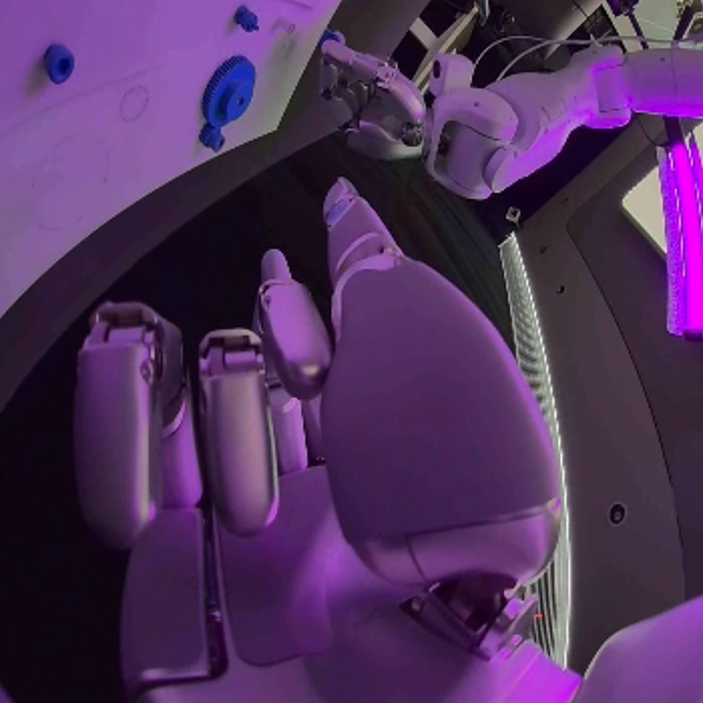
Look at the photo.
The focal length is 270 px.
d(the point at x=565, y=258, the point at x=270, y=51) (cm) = 252.3
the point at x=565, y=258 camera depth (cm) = 181.4
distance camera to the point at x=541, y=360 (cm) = 161.6
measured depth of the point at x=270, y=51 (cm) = 20.0
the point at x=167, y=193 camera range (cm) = 24.1
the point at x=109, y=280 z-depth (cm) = 23.0
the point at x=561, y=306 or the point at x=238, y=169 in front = point at x=238, y=169
